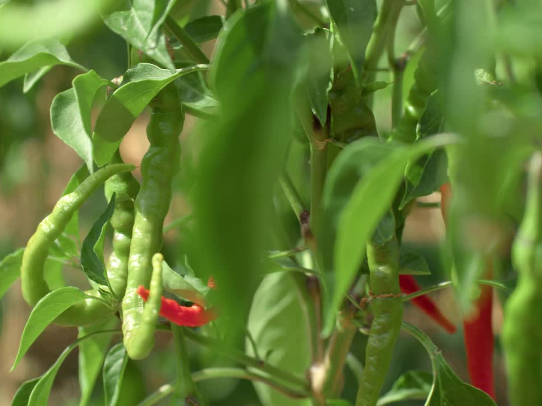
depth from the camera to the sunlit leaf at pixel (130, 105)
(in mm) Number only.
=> 509
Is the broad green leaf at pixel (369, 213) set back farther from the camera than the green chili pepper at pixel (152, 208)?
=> No
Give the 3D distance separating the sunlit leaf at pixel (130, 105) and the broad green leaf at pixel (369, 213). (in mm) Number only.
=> 168
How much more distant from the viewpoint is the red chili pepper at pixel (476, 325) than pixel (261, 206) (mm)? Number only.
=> 255
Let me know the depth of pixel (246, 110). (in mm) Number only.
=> 370
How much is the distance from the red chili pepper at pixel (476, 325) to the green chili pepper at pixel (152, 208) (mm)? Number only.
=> 209
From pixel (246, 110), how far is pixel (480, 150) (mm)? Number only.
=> 79
